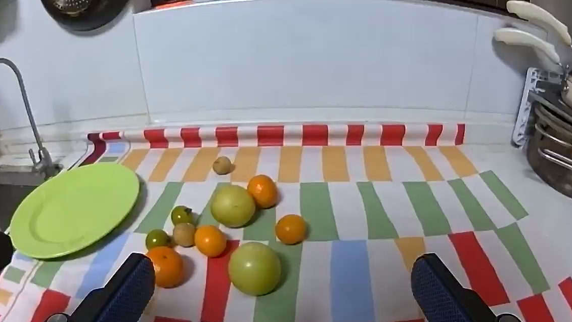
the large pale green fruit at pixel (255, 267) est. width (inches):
1.9
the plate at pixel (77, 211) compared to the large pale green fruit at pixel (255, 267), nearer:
large pale green fruit
